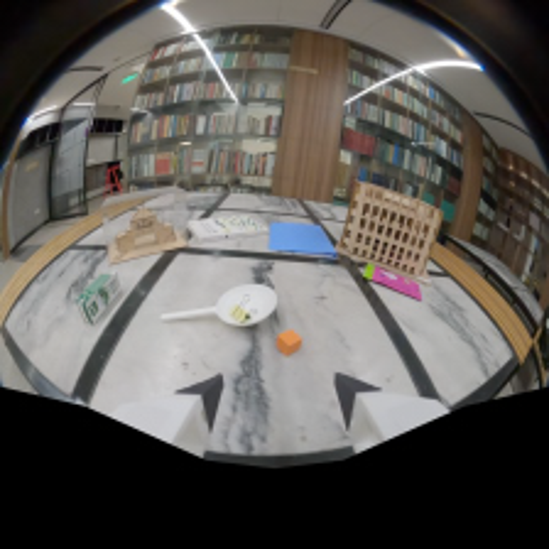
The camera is 27.6 cm above the work surface.
